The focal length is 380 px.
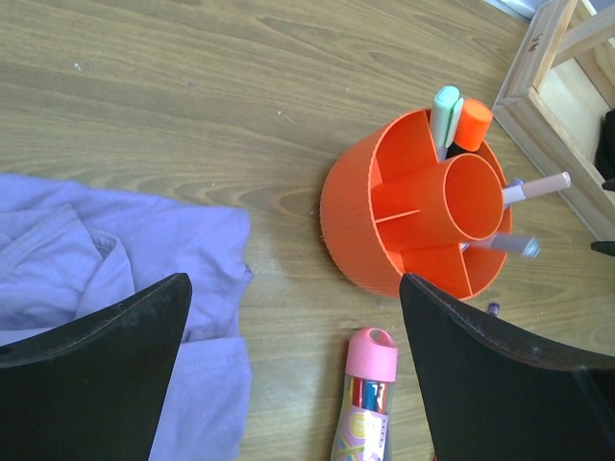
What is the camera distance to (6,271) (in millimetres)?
215

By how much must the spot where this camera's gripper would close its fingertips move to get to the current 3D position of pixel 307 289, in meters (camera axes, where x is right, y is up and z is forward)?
(0.004, -0.029, 0.180)

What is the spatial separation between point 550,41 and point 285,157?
1.260 feet

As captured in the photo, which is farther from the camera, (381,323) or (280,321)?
(381,323)

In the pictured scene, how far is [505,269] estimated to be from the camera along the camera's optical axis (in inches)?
17.82

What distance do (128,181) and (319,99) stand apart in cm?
18.8

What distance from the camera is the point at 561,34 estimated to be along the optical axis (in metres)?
0.47

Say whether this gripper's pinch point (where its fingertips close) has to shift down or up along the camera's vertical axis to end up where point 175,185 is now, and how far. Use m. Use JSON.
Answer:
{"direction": "up", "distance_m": 0.057}

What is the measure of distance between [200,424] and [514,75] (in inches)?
20.73

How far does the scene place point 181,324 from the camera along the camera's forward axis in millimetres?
141

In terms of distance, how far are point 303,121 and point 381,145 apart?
0.246 feet

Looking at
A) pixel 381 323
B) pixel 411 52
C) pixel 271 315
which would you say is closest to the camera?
pixel 271 315

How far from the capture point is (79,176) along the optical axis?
0.853ft

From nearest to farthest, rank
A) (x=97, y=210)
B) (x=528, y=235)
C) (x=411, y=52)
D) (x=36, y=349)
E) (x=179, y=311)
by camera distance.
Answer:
(x=36, y=349) → (x=179, y=311) → (x=97, y=210) → (x=411, y=52) → (x=528, y=235)

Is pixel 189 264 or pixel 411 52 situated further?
pixel 411 52

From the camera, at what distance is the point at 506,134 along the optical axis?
1.588ft

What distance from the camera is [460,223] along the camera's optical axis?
0.30m

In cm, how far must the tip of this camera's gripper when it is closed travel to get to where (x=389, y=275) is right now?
13.2

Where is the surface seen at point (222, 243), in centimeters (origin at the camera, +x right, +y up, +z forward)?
(-6.1, -0.6, 26.1)

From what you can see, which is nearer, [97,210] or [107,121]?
[97,210]

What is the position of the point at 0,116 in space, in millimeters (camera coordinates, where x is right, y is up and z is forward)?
(-203, 78, 244)

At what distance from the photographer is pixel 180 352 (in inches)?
9.19

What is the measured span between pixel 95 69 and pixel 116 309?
0.799 feet

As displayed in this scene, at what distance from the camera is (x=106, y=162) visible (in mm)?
269

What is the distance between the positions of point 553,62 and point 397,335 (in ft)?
1.33

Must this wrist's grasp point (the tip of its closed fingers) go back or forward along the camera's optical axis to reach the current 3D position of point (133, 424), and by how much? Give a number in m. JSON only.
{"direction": "back", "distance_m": 0.046}

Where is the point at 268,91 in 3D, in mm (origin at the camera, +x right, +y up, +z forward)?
(-37, 128, 334)
